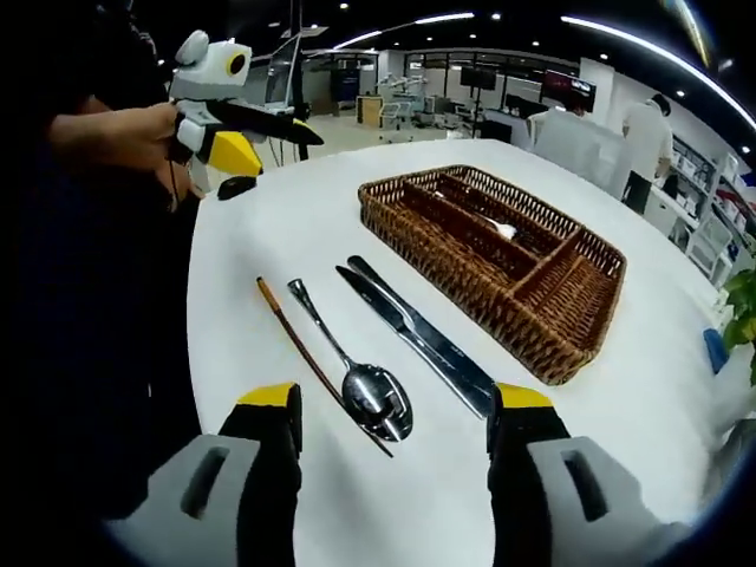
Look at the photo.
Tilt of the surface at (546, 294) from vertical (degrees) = 85
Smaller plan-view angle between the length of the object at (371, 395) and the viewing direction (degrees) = 41
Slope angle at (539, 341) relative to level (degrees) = 88
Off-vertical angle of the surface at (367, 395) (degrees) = 88
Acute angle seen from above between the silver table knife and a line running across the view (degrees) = 53
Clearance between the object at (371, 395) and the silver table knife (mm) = 33
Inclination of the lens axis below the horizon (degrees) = 45
